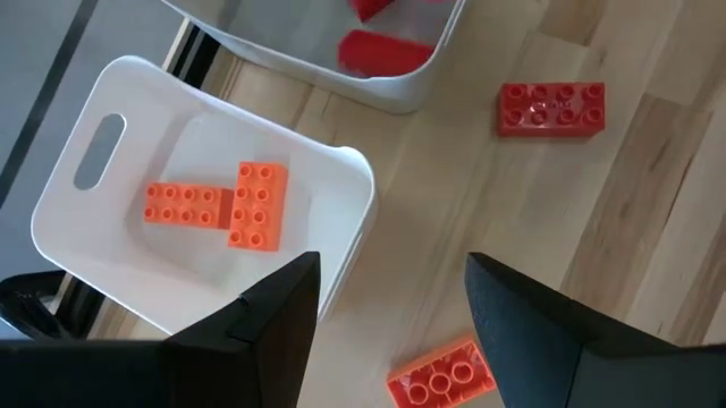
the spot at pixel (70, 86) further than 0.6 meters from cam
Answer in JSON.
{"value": true}
